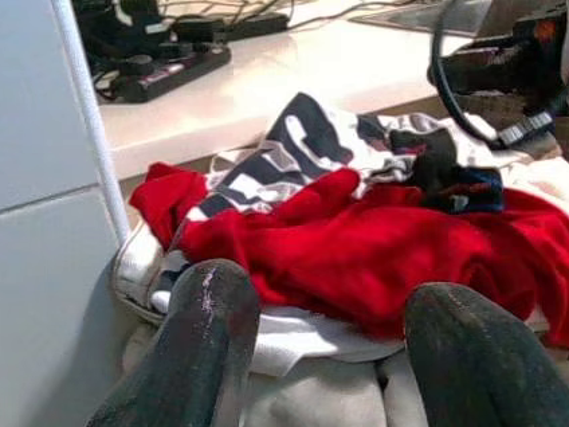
* **camera range gap point [336, 67] over point [228, 359]:** 672 mm
* **point [269, 155] depth (from camera):** 427 mm
* **point [196, 129] vs point [113, 261] nearer:** Point [113, 261]
* **point [184, 246] distance from viewpoint:** 293 mm
* **depth of point [345, 259]:** 276 mm
